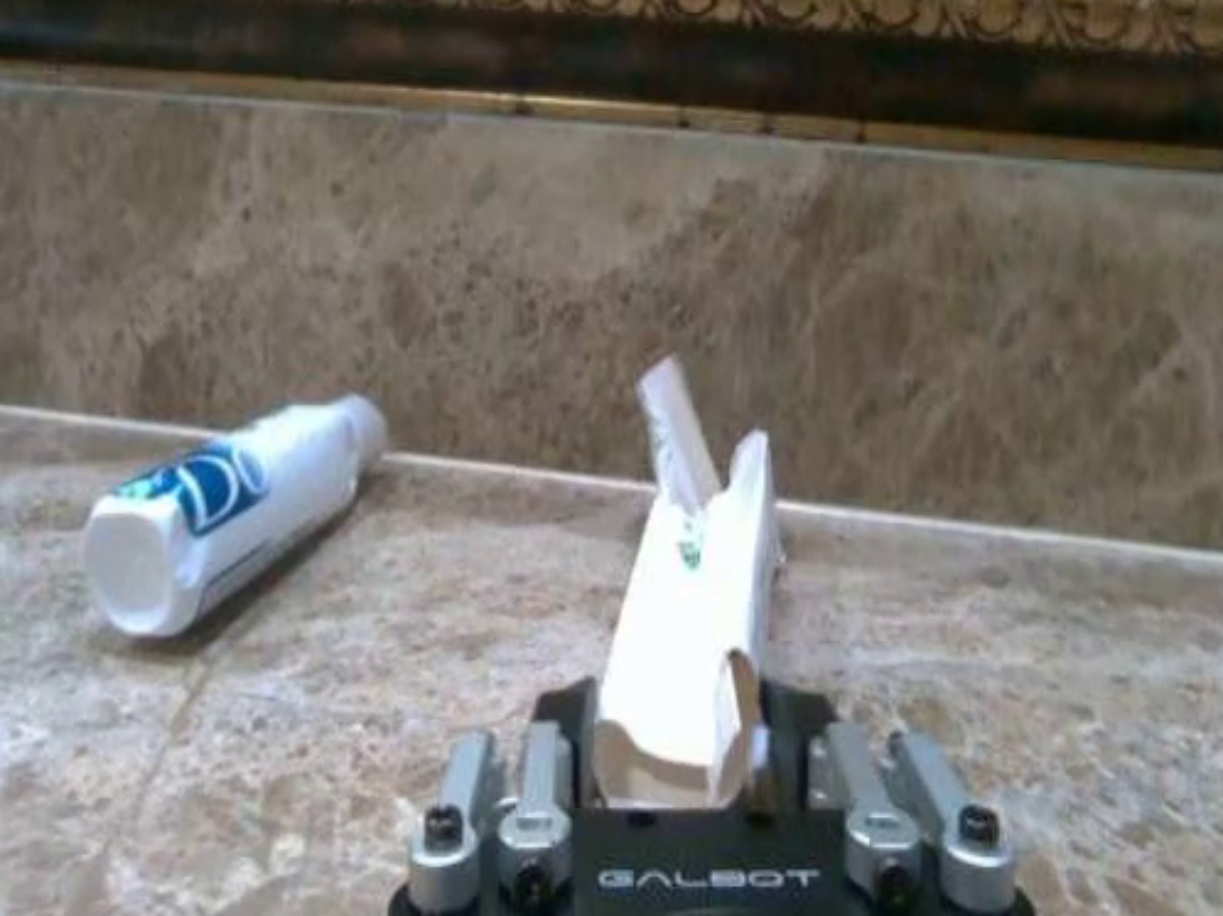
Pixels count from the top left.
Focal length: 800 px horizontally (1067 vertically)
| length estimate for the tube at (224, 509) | 126 mm |
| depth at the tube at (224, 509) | 253 mm |
